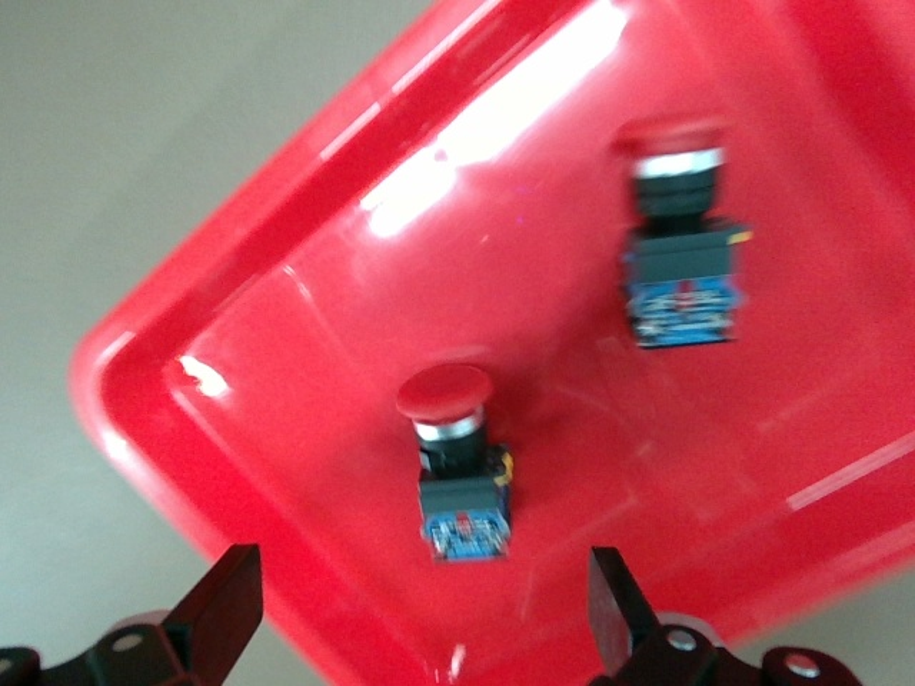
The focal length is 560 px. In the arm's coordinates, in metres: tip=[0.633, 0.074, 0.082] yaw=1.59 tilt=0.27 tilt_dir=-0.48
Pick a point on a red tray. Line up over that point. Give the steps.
Red tray: at (443, 220)
Where the gripper would land: (452, 467)
Offset right in the picture ≈ -0.006 m
Offset up in the picture ≈ 0.090 m
Picture right, in the arm's axes = (cos(yaw), sin(yaw)) = (cos(1.59), sin(1.59)) = (-0.019, 1.000)
Picture up, in the arm's axes = (-sin(yaw), cos(yaw)) = (-1.000, -0.019)
Move = offset right × picture right + offset up × picture up = -0.006 × (-0.019, 1.000) + 0.090 × (-1.000, -0.019) = (-0.090, -0.008) m
Goal = tip + move = (0.633, 0.074) + (-0.090, -0.008) = (0.543, 0.066) m
Distance to move = √((-0.090)² + (-0.008)²) = 0.090 m
Lined up to begin with (within 0.02 m)? 0.090 ≥ 0.02, so no
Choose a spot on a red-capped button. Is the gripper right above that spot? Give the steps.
Red-capped button: at (443, 393)
Where the gripper would land: (452, 467)
Offset right in the picture ≈ -0.003 m
Offset up in the picture ≈ 0.028 m
Picture right, in the arm's axes = (cos(yaw), sin(yaw)) = (cos(1.59), sin(1.59)) = (-0.019, 1.000)
Picture up, in the arm's axes = (-sin(yaw), cos(yaw)) = (-1.000, -0.019)
Move = offset right × picture right + offset up × picture up = -0.003 × (-0.019, 1.000) + 0.028 × (-1.000, -0.019) = (-0.028, -0.004) m
Goal = tip + move = (0.633, 0.074) + (-0.028, -0.004) = (0.605, 0.070) m
Distance to move = √((-0.028)² + (-0.004)²) = 0.028 m
Lined up (within 0.02 m)? 0.028 ≥ 0.02, so no
